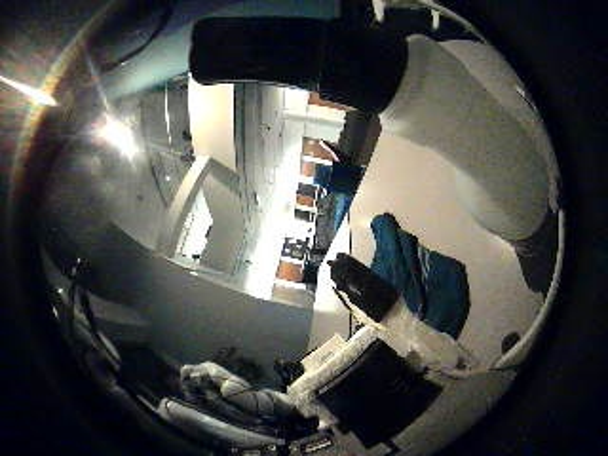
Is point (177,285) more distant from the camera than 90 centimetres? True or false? True
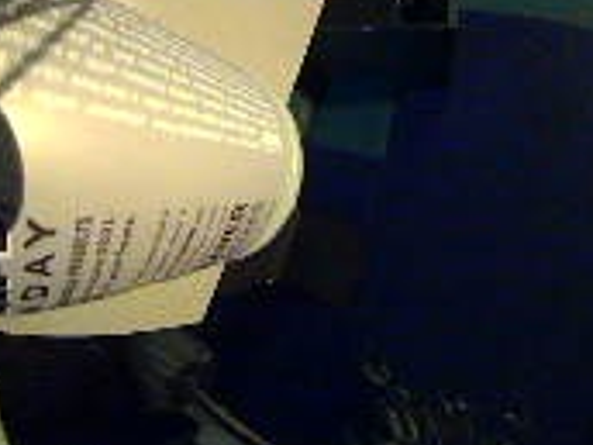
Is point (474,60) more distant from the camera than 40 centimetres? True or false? True
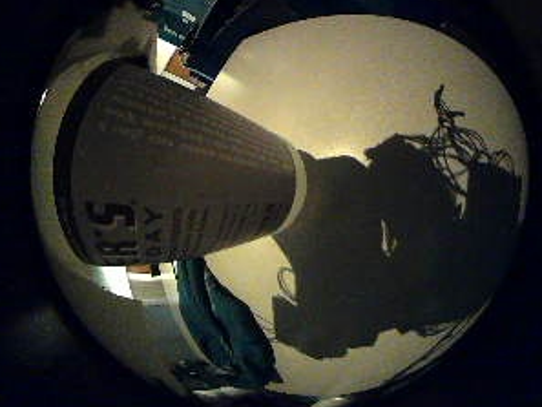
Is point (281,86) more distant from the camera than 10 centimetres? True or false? True
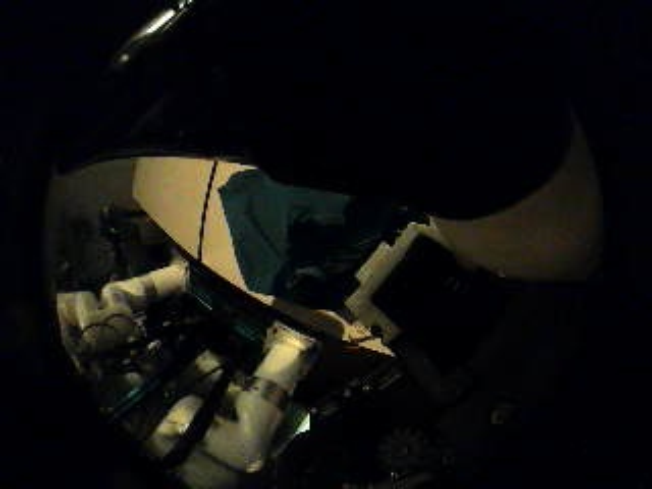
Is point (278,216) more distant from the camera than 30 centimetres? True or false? False
